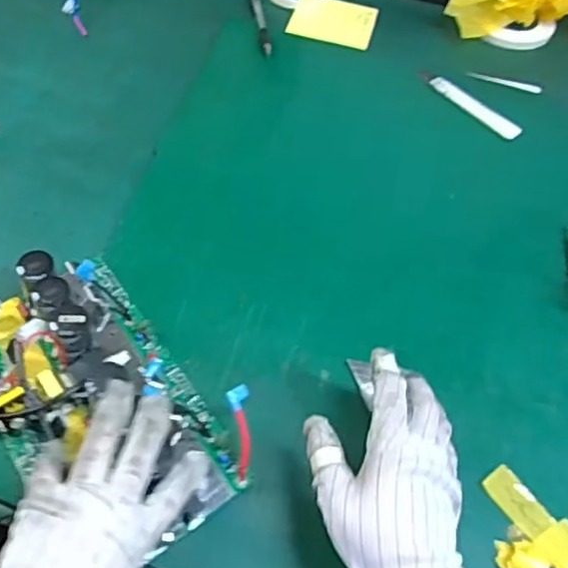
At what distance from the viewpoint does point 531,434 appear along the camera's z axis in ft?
1.779

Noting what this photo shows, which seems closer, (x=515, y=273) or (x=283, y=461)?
(x=283, y=461)

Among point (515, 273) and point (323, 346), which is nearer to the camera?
point (323, 346)

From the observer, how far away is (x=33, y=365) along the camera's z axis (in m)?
0.503

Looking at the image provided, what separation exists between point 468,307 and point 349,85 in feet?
1.036

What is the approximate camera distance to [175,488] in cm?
42.4

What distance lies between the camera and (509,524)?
0.499 m

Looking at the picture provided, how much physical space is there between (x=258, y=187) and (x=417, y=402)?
0.965 ft

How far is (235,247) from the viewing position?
23.66 inches

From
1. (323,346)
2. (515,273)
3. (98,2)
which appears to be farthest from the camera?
(98,2)

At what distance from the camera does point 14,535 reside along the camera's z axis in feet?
1.212

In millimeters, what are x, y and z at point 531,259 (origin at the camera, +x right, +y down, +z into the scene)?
(238, -27, 627)

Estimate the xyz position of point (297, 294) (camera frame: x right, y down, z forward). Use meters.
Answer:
(0.012, 0.009, 0.579)

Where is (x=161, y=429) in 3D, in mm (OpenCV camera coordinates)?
(-82, 96, 423)

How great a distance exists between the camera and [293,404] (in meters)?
0.521

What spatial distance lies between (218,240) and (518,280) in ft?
0.935

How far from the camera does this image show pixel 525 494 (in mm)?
511

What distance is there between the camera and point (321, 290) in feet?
1.917

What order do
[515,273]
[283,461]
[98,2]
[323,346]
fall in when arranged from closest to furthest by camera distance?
[283,461], [323,346], [515,273], [98,2]

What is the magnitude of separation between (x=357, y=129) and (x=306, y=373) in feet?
1.007

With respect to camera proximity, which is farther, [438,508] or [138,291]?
[138,291]

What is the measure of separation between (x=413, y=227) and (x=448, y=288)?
0.247 ft

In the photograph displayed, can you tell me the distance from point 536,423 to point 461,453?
0.232ft
